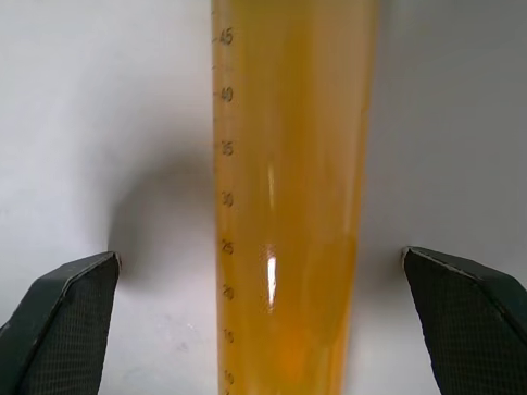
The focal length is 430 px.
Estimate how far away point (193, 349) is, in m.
0.118
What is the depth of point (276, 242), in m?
0.081
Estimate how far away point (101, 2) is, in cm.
9.2
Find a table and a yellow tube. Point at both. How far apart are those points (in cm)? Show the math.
Table: pixel (7, 106), depth ≈ 9.9 cm
Yellow tube: pixel (287, 215), depth ≈ 7.9 cm
Gap in the image plane ≈ 6.7 cm
Depth gap = 9.9 − 7.9 = 2.0 cm
Straight-line distance = √(gap in the image plane² + depth gap²) = √(6.7² + 2.0²) = 7.0 cm
